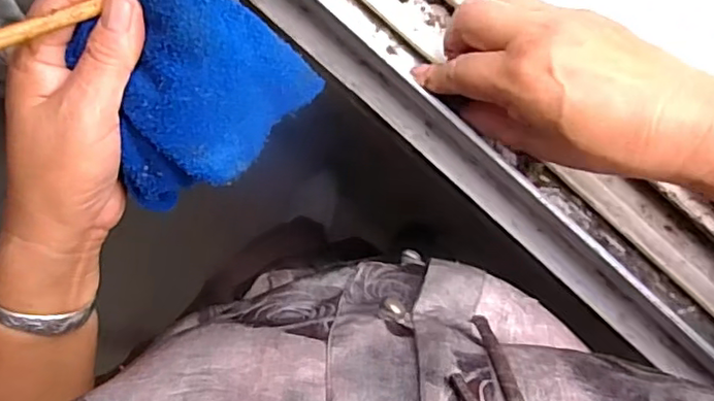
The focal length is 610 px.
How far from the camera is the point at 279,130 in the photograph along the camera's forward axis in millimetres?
1253

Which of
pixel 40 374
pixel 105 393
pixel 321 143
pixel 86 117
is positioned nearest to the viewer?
pixel 105 393

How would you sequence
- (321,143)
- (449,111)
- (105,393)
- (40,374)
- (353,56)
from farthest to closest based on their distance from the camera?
(321,143) → (353,56) → (449,111) → (40,374) → (105,393)

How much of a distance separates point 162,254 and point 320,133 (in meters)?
0.406

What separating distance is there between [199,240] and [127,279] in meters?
0.167

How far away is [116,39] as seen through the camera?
23.7 centimetres

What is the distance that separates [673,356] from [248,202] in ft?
3.150

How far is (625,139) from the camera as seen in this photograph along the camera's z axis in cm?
28.4

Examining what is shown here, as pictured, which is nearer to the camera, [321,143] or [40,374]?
[40,374]

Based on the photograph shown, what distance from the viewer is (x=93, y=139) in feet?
0.786

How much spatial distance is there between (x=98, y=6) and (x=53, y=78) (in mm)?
36

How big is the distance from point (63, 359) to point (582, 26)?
0.295m

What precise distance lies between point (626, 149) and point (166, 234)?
105.1cm

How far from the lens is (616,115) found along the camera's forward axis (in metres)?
0.281

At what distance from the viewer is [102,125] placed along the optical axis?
0.794 feet

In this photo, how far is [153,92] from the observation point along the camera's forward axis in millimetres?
246

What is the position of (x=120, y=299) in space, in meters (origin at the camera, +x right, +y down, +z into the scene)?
(-0.476, 0.199, 1.159)

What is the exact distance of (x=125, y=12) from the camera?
236 mm

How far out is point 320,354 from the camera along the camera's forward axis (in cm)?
23.3

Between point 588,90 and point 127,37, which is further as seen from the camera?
point 588,90

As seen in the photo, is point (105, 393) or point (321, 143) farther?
point (321, 143)

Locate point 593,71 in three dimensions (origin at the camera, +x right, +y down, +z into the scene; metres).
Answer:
(0.102, -0.057, 0.288)

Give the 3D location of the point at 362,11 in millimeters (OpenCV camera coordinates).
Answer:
(1, -110, 360)
